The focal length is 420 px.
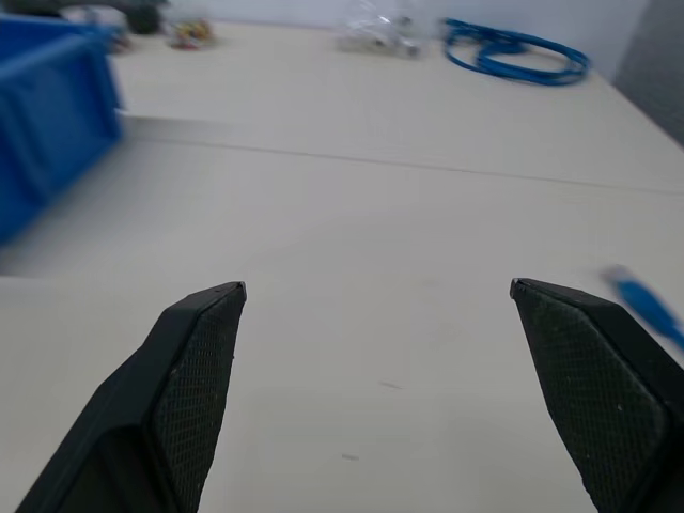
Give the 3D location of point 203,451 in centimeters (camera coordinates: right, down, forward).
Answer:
(-2.3, 3.4, 7.3)

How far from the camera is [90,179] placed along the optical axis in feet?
1.01

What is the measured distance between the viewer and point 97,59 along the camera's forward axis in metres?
0.31

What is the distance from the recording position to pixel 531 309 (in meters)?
0.09

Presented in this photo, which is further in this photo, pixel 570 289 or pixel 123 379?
pixel 570 289

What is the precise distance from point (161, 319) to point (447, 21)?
70.9 centimetres

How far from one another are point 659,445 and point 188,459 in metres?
0.07

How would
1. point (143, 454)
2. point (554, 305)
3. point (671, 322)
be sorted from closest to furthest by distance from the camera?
point (143, 454)
point (554, 305)
point (671, 322)

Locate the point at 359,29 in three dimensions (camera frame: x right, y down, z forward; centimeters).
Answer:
(3.3, -33.0, 60.6)

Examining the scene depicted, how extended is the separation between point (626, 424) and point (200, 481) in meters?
0.07

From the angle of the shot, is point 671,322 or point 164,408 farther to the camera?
point 671,322

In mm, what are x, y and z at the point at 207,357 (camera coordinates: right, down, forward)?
(-23, 18, 76)

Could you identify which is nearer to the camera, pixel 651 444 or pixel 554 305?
pixel 651 444

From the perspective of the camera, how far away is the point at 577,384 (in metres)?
0.07

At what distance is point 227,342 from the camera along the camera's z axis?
0.293 feet

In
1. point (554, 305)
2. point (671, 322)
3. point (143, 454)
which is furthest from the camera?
point (671, 322)

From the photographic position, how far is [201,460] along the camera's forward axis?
7.2 cm

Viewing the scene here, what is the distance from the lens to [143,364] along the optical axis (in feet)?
0.21

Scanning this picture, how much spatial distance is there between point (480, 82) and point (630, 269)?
0.36 m

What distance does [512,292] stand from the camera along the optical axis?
0.338ft

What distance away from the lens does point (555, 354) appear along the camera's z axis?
8.3 centimetres

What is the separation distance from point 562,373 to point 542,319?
1.2 cm
